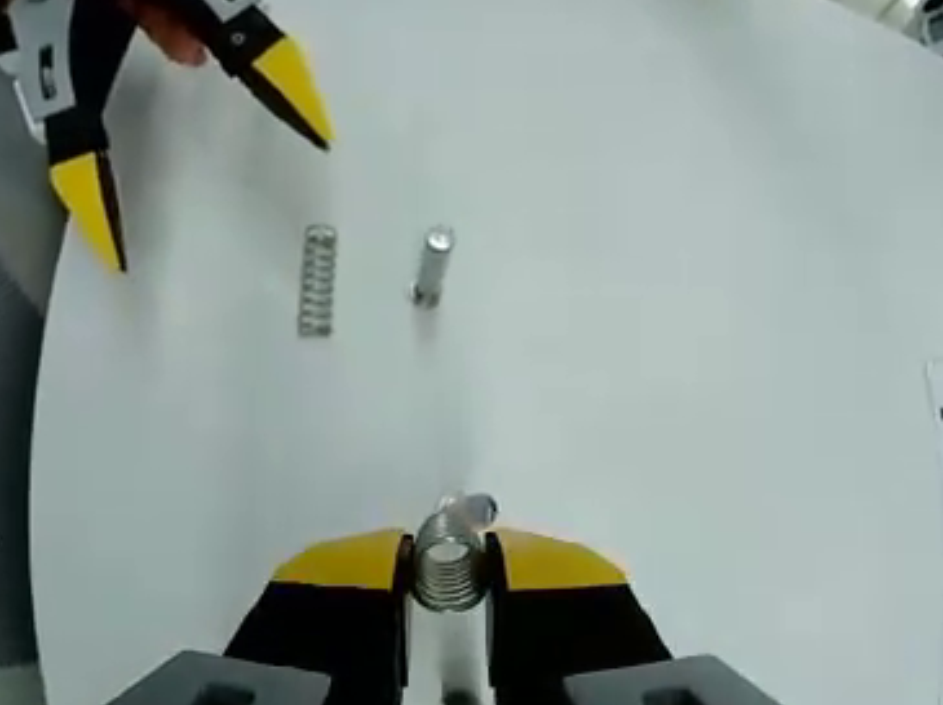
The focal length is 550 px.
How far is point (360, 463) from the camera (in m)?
0.229
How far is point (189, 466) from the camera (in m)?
0.220
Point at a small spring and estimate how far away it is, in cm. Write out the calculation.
Position in the image: (319, 264)
Edges: (314, 337), (321, 226)
Size in pixels = sqrt((321 - 314)^2 + (337 - 226)^2) = 111 px
Physical size ≈ 5.4 cm
Distance = focal length * physical size / size in pixels = 550 * 5.4 / 111 = 26.8 cm
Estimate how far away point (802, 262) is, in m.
0.301
